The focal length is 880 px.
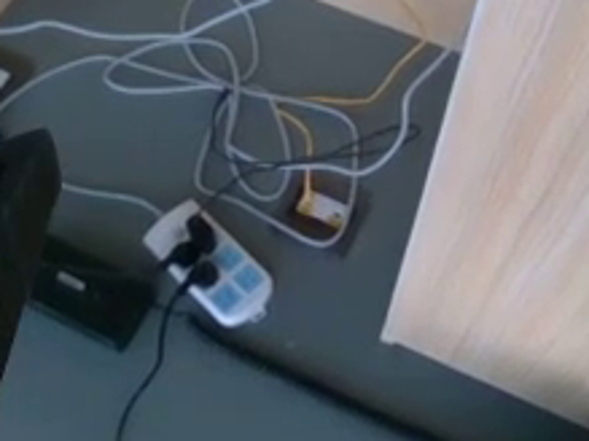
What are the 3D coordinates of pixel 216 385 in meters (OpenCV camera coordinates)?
(-0.087, 0.196, 1.065)

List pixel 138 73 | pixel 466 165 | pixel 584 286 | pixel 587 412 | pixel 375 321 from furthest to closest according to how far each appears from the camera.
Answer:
pixel 138 73, pixel 375 321, pixel 587 412, pixel 584 286, pixel 466 165

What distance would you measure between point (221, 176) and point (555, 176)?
607 mm

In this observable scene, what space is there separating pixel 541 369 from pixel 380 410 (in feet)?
0.705

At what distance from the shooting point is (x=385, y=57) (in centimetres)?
123.4

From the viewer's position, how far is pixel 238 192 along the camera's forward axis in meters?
1.160

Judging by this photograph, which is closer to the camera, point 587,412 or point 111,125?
point 587,412

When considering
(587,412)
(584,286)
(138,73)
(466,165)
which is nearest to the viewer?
(466,165)

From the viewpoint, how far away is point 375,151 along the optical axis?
1180mm

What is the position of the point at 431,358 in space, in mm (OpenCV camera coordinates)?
(171, 168, 1075)

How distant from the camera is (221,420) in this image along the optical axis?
1.048 m

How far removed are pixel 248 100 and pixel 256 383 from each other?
1.260ft

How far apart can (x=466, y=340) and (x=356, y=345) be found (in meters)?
0.178

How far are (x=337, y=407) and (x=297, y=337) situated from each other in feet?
0.321

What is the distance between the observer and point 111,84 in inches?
48.24

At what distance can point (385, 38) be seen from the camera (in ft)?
4.092

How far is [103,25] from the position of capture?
1262 millimetres

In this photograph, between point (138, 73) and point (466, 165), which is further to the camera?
point (138, 73)

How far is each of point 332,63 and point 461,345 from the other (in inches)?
18.27

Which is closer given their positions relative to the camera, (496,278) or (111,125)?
(496,278)

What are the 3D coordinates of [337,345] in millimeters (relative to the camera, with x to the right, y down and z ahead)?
(57, 152, 1084)

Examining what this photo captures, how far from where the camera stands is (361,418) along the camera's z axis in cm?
104.6

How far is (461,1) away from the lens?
1.154 metres
